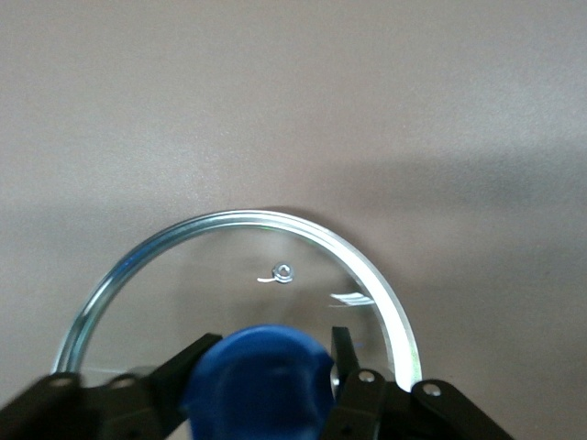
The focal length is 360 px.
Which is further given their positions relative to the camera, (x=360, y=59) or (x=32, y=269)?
(x=32, y=269)

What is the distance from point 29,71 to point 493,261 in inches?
11.69

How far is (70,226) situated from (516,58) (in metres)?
0.279

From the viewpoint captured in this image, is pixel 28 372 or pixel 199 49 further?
pixel 28 372

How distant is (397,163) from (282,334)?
0.121 m

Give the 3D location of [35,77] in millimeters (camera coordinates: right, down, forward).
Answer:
(-157, -88, 212)

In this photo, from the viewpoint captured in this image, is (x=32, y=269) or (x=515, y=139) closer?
(x=515, y=139)

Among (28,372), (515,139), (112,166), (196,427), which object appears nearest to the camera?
(196,427)

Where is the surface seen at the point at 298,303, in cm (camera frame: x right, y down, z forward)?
(0.1, 4.7, 21.0)

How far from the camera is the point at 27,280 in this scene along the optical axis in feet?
0.753

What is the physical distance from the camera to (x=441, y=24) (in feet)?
0.626

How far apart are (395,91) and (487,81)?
0.050 meters

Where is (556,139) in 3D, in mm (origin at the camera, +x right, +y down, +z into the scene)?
(143, -46, 194)

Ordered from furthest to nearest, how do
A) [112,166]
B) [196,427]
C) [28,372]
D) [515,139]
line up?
[28,372]
[112,166]
[515,139]
[196,427]

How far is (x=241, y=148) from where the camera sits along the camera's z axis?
20.8 centimetres

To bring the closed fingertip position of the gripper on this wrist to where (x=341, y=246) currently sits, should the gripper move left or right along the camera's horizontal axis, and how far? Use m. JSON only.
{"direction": "right", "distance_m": 0.036}

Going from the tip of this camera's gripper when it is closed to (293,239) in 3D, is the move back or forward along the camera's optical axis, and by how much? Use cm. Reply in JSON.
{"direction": "forward", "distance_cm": 4.1}

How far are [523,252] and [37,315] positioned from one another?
30.5 cm

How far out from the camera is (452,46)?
0.629ft

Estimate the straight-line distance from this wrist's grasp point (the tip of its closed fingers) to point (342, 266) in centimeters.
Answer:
6.5

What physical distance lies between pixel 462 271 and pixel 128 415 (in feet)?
0.596

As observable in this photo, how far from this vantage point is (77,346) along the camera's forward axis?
0.200 m

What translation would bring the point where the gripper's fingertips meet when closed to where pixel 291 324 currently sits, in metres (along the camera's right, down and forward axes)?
(0.007, -0.002, 0.048)

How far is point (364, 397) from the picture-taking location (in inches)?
4.17

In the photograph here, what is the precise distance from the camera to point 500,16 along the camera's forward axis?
18.8 centimetres

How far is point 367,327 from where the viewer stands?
207 millimetres

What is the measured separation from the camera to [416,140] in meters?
0.199
